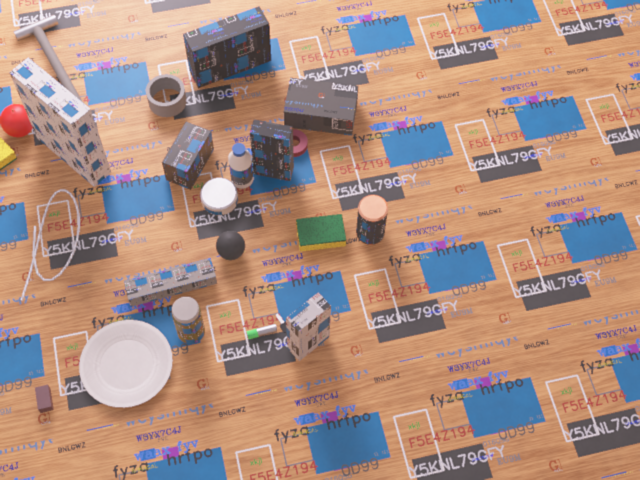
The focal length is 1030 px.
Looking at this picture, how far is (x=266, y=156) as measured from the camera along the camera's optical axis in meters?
2.355

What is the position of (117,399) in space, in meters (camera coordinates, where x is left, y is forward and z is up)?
(0.427, 2.169, -0.336)

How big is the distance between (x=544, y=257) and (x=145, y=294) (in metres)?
0.902

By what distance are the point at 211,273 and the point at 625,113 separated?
1.094 m

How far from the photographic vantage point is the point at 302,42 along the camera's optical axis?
8.598ft

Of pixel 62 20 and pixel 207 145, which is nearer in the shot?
pixel 207 145

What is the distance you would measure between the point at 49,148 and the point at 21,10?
0.439 meters

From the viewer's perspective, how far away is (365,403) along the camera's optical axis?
2182 millimetres

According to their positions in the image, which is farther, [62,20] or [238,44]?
[62,20]

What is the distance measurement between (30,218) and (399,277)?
0.862 metres

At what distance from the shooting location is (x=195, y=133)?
2.394 metres

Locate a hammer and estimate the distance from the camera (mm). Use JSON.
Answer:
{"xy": [48, 49], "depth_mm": 2571}

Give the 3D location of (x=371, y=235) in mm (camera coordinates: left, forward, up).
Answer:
(-116, 2310, 10)

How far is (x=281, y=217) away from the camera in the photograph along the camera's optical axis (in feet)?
7.830

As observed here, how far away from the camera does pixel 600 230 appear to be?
93.66 inches

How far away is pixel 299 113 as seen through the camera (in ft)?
8.011

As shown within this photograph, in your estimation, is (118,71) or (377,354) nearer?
(377,354)

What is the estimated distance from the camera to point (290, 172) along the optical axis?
240.5cm
